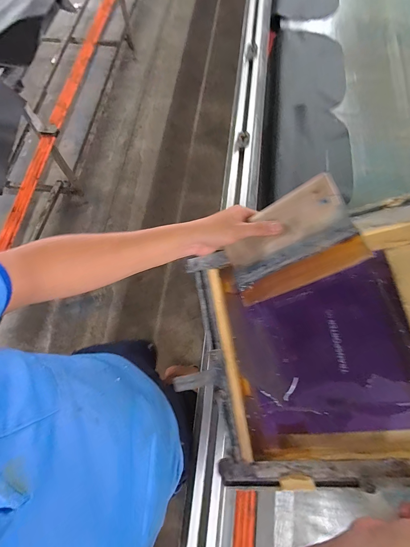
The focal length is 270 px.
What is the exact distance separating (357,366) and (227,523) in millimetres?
378

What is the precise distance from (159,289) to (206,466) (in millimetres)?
1003

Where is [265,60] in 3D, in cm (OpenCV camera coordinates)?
(20.7, -72.9, 92.5)

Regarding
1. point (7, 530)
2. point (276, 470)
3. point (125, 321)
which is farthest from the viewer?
point (125, 321)

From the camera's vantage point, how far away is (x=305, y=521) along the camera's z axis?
495 mm

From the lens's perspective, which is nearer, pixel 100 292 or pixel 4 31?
pixel 4 31

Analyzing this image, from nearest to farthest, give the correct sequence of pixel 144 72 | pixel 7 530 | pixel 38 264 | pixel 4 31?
pixel 7 530 → pixel 38 264 → pixel 4 31 → pixel 144 72

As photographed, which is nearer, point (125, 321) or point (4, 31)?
point (4, 31)

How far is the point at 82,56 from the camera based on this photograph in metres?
1.31

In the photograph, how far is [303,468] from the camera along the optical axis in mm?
400

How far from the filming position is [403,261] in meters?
0.42

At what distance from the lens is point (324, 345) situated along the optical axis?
0.44 meters

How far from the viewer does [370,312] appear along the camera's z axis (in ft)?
1.37

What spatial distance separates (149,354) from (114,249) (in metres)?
0.47

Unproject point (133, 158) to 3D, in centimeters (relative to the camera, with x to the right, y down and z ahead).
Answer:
(-45.7, -73.6, 172.5)

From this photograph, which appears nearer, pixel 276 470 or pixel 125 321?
pixel 276 470

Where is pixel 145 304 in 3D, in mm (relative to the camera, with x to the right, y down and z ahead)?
(-311, 166, 1423)

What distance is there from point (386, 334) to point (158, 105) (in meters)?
2.06

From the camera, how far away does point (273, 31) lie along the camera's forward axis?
102.5 cm

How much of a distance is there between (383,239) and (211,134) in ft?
5.08

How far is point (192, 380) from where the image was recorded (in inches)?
17.86

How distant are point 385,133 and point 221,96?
51.83 inches

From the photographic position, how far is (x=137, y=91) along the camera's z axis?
1905 millimetres
